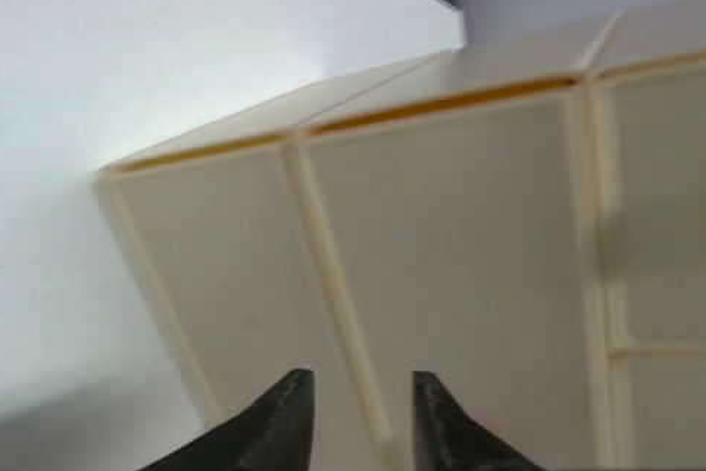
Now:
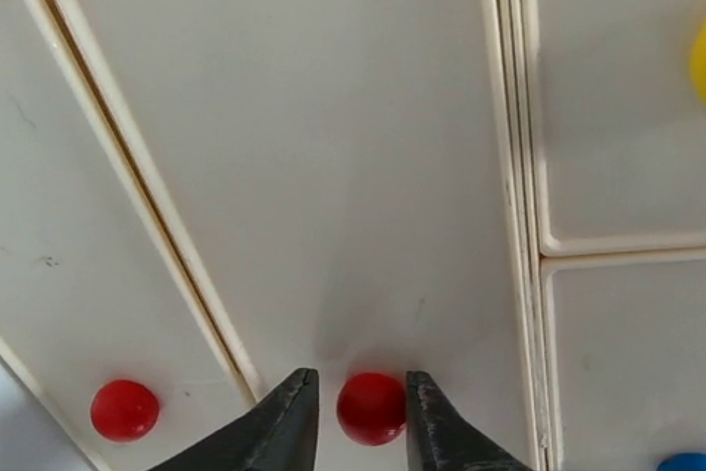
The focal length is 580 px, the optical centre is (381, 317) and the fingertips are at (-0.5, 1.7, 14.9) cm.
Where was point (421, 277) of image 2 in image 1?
[522, 364]
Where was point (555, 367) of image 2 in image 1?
[630, 441]
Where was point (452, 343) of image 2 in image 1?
[541, 419]
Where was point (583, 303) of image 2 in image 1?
[650, 390]
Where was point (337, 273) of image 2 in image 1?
[461, 359]
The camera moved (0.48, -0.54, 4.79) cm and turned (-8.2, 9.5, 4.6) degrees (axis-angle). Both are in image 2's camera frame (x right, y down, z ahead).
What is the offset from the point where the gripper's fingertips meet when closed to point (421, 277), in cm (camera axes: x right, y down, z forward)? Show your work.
Same point in image 1: (522, 364)
Lens distortion: small
With the camera's turn undone = (522, 364) rotated by (8.2, -9.5, -4.6) degrees = (423, 273)
Shift in y = 273 - 277 = -4 px, too small to triangulate
Estimated depth ≈ 13.0 cm
Right of the camera = (x - centre x) · depth / focal length = (421 - 381) · 13.0 / 580 = 0.9 cm
Down from the camera = (y - centre y) · depth / focal length = (277 - 317) · 13.0 / 580 = -0.9 cm
Offset = (right, down, depth) - fingertips = (0.9, -0.9, 13.0) - (-0.5, 1.7, 14.9) = (1.4, -2.6, -1.9) cm
Between the fingers? no
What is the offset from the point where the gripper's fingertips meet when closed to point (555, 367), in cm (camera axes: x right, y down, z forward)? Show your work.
Same point in image 1: (630, 441)
Lens distortion: small
With the camera's turn undone = (630, 441) rotated by (8.2, -9.5, -4.6) degrees = (525, 337)
Shift in x = 525 - 555 = -30 px
Pixels from centre = 525 - 381 = 144 px
Depth = (focal length · move right - pixels from centre · move ahead) / shift = (580 · 0.48 - 144 · 4.79) / (-30) = (278.4 - 689.76) / (-30) = -411.36 / (-30) = 13.7 cm
Right of the camera = (x - centre x) · depth / focal length = (555 - 381) · 13.7 / 580 = 4.1 cm
Down from the camera = (y - centre y) · depth / focal length = (367 - 317) · 13.7 / 580 = 1.2 cm
Offset = (right, down, depth) - fingertips = (4.1, 1.2, 13.7) - (-0.5, 1.7, 14.9) = (4.6, -0.5, -1.2) cm
Between the fingers? maybe
